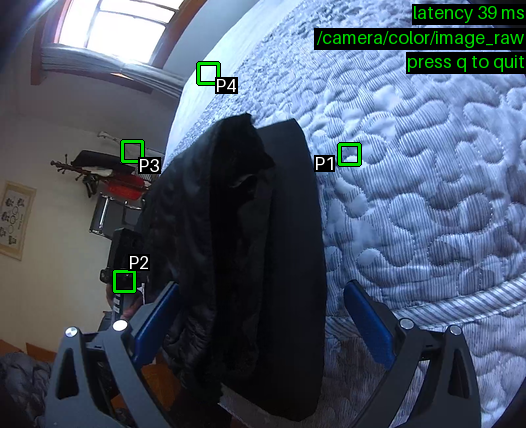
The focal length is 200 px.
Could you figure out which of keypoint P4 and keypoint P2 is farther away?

Keypoint P4.

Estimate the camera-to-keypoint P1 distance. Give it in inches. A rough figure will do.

5 inches.

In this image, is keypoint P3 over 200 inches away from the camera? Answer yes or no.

No.

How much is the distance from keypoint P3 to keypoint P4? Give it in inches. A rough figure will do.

78 inches.

